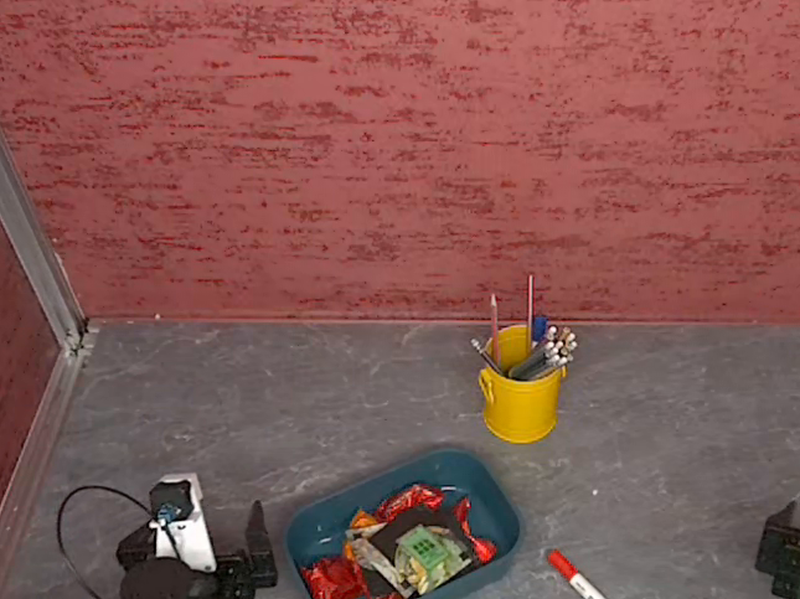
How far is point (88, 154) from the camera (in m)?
1.067
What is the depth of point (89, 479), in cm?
107.6
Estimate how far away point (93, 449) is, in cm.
110.8
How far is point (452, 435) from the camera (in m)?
1.118
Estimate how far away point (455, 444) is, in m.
1.113
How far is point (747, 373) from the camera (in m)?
1.193
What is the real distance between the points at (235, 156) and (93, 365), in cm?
36.1
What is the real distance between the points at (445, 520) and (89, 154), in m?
0.606
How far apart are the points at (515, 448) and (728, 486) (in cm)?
26.0
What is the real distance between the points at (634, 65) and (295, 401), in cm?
57.1
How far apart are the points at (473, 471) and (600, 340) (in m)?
0.328
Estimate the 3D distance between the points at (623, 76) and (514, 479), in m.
0.477
